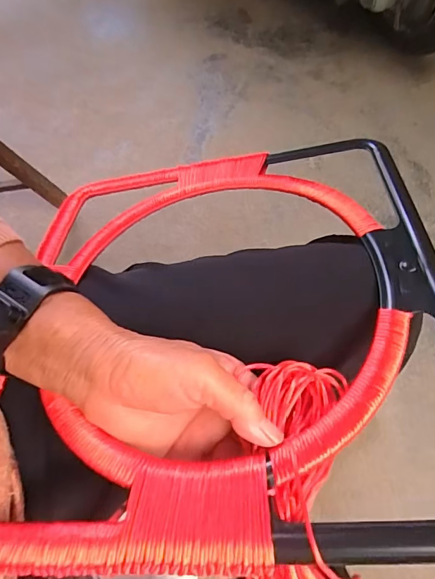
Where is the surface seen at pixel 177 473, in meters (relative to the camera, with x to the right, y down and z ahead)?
(-0.022, 0.102, 0.242)

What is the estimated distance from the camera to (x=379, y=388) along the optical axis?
0.240m

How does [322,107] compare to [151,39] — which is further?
[151,39]

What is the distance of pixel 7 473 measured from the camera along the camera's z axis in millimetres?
265

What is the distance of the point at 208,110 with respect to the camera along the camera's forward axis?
1.102 meters

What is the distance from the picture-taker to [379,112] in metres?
1.004

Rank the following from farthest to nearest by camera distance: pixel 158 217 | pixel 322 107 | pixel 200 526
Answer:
pixel 322 107 > pixel 158 217 > pixel 200 526

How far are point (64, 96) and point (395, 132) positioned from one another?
99.0cm

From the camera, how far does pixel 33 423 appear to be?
1.004 feet

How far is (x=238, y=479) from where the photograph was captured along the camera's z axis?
23.1cm

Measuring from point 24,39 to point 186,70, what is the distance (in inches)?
32.62

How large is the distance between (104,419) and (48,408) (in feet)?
0.149

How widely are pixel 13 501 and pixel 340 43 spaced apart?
1299 mm

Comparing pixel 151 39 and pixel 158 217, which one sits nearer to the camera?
pixel 158 217

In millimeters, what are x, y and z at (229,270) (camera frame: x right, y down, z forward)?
(9, -17, 326)

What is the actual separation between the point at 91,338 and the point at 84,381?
25 millimetres

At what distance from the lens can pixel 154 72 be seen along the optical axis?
1.231 metres

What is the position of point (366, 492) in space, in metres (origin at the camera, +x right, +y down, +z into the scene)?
(0.244, 0.326, 0.701)

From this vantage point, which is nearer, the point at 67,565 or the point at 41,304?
the point at 67,565

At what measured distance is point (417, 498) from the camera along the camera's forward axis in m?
0.679

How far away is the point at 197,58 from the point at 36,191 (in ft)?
2.565

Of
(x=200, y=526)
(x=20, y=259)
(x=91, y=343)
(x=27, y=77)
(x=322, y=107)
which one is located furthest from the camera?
(x=27, y=77)

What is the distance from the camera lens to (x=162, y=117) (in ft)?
3.644
